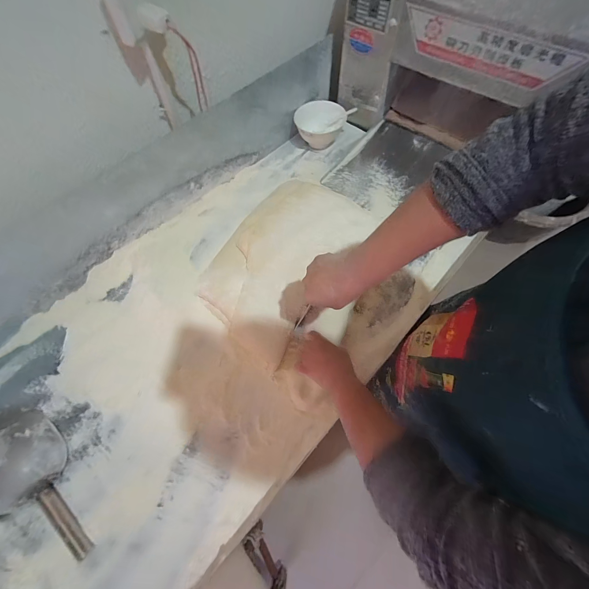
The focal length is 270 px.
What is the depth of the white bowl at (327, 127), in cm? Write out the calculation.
Edge pixels: (294, 111), (356, 111)
Actual size: about 18.0 cm
Apparent size = 356 - 294 = 62 px
Distance from the camera = focal length * actual size / apparent size = 270 * 18.0 / 62 = 78.4 cm
